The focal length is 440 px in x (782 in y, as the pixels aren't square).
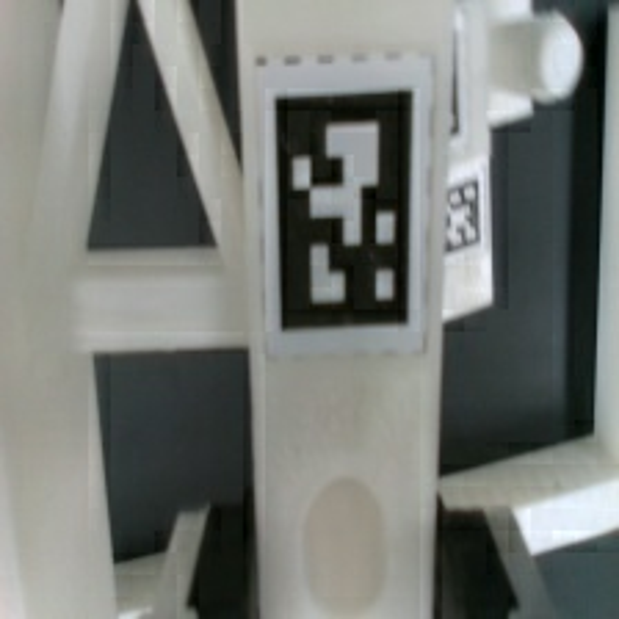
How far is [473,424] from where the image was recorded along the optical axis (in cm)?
26.1

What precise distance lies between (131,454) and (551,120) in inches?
10.01

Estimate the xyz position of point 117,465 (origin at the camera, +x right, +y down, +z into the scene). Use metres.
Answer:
(-0.112, 0.052, 0.250)

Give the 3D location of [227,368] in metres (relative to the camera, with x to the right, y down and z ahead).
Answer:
(-0.048, 0.020, 0.243)

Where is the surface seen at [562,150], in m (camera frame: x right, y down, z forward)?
(0.136, -0.047, 0.239)

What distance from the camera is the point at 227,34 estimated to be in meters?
0.222

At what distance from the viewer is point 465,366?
25.4 centimetres

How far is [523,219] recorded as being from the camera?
0.794 feet

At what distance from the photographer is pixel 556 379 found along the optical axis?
259mm

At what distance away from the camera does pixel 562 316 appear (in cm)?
25.3

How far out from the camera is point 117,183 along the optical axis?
0.728 feet

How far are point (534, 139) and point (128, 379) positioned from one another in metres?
0.235

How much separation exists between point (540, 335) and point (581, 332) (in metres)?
0.026

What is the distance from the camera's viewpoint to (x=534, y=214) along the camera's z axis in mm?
242

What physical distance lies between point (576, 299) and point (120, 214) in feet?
0.832

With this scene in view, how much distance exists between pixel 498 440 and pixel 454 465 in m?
0.027

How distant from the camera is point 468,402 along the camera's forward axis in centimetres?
25.8
